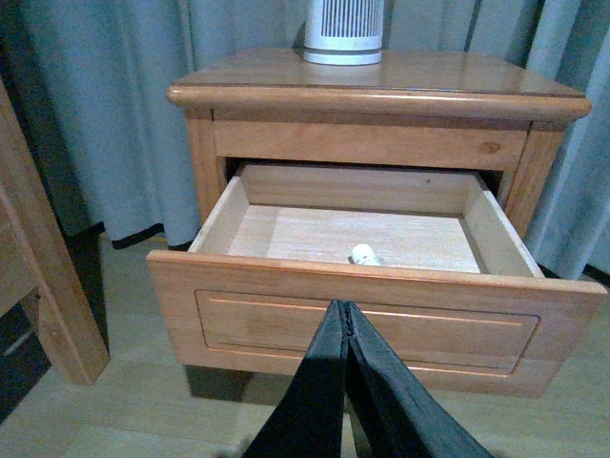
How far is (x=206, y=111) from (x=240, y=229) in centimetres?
17.0

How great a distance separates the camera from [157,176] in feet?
2.951

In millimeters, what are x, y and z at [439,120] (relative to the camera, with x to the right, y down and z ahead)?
(159, -134, 446)

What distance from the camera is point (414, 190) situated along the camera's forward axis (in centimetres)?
55.9

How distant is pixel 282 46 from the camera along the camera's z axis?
801mm

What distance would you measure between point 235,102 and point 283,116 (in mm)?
60

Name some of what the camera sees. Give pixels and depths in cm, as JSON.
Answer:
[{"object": "tiny white medicine bottle", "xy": [362, 255], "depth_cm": 47.8}, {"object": "wooden furniture leg", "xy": [47, 278], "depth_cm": 56.0}]

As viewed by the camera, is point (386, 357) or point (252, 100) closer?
point (386, 357)

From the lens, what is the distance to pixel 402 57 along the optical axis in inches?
26.36

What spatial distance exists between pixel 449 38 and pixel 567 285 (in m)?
0.610

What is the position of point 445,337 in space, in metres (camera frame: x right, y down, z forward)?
(0.127, 0.092, 0.340)

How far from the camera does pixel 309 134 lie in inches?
18.74

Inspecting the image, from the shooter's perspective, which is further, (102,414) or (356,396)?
(102,414)

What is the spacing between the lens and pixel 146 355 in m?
0.742

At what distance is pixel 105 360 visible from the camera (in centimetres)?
72.3

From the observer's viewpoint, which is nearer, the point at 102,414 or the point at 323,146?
the point at 323,146

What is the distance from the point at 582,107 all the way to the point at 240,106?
38.6cm

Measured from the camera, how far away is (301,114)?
46.5 cm
